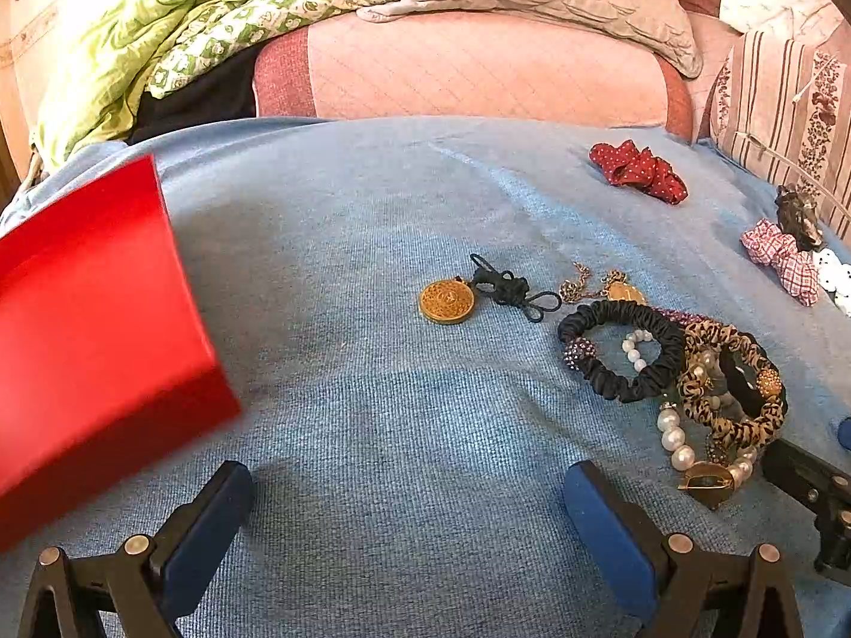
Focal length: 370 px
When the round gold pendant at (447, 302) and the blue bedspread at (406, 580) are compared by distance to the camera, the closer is the blue bedspread.
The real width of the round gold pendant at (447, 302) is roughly 25 millimeters.
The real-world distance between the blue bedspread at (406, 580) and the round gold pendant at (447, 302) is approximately 115 millimeters.
